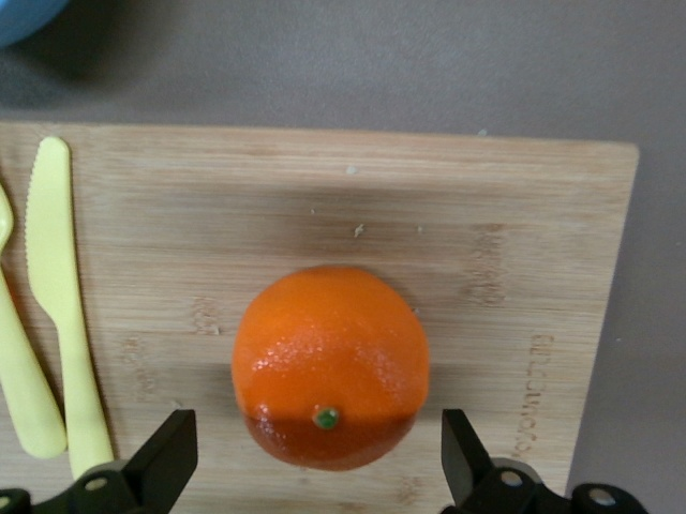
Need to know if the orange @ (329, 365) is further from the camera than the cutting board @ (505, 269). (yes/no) no
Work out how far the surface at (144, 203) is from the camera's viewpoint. 17.4 centimeters
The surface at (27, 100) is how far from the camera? 17.6 centimeters
